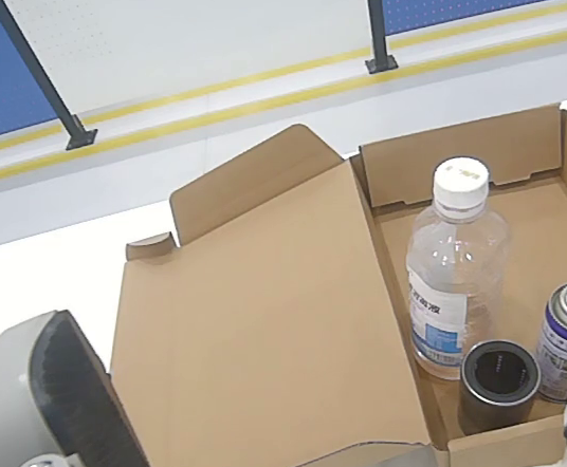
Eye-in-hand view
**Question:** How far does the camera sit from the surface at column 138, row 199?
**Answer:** around 84.6 inches

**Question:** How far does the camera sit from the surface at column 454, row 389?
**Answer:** around 14.8 inches

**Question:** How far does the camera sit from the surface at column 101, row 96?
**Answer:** around 100.3 inches

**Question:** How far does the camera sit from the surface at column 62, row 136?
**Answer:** around 104.9 inches

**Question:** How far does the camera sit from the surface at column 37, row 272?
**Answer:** around 24.1 inches

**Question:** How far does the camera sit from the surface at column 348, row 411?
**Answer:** around 13.0 inches

